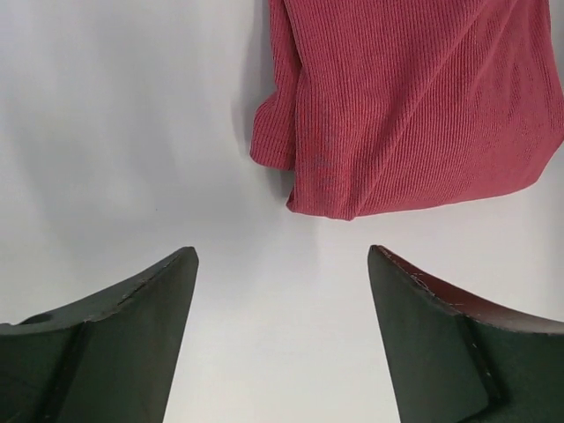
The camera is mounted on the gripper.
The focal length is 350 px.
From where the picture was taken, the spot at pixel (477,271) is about 25.6 centimeters away.
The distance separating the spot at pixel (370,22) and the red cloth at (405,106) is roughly 4.5 centimeters.
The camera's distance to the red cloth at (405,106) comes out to 17.5 centimeters.
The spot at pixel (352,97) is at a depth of 17.2 centimeters.
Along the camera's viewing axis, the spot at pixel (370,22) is 16.7 centimeters out.
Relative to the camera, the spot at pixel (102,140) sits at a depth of 16.1 centimeters.
